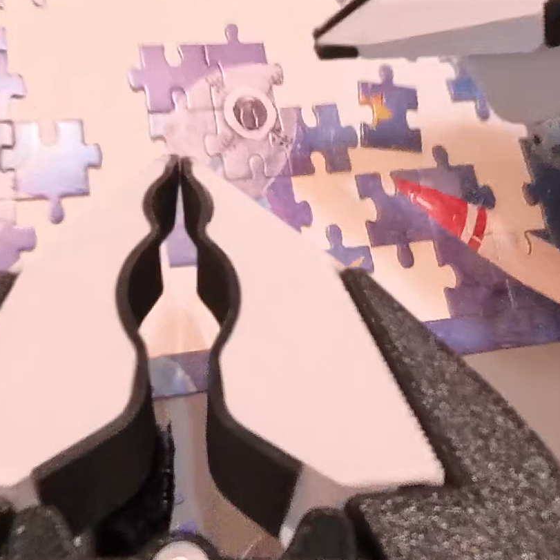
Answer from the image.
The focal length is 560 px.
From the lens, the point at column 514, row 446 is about eight centimetres away.
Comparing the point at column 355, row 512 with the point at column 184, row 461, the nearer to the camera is the point at column 355, row 512.
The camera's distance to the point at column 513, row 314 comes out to twenty-five centimetres.
